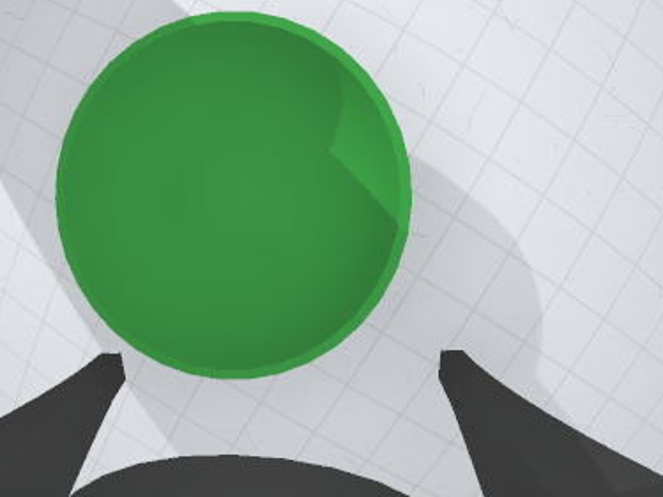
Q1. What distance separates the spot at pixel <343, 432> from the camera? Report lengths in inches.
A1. 6.7 inches

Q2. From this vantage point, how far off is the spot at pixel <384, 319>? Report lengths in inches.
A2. 6.5 inches

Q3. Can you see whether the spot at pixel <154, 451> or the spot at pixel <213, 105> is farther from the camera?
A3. the spot at pixel <154, 451>

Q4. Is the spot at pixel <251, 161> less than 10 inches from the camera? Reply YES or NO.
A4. YES

